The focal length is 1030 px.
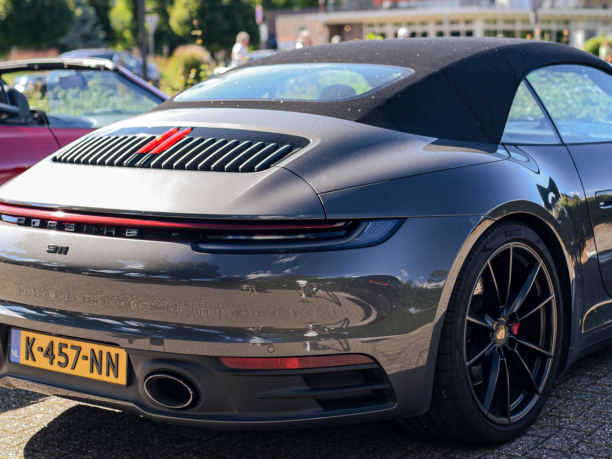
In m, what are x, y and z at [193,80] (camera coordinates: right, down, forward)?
(-1.18, -1.57, 10.91)

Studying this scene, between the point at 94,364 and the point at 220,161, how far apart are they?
2.35ft

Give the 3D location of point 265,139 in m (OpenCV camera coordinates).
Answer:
(-0.13, -0.28, 3.27)

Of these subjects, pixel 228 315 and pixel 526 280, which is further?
pixel 526 280

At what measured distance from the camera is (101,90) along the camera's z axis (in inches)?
253

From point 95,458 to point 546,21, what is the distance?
6853 centimetres

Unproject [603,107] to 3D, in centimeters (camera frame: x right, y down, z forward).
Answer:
(132, -54, 447)

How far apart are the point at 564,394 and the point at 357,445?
975 millimetres

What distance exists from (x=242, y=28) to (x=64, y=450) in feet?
169

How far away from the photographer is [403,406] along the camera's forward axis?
3.09 m

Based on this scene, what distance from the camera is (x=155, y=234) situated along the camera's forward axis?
3.01 m

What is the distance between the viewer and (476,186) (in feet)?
10.8

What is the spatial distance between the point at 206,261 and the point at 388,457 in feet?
3.35

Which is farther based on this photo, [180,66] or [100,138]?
[180,66]

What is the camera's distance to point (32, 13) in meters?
45.1

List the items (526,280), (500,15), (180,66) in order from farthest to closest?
(500,15), (180,66), (526,280)

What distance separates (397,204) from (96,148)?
111 centimetres

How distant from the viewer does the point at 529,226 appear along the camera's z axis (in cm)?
355

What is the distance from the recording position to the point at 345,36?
73.2 metres

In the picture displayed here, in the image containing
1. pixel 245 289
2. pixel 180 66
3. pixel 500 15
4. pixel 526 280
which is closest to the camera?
pixel 245 289

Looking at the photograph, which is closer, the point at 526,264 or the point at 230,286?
the point at 230,286

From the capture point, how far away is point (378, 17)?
242 feet

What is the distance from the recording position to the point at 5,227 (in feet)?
11.2
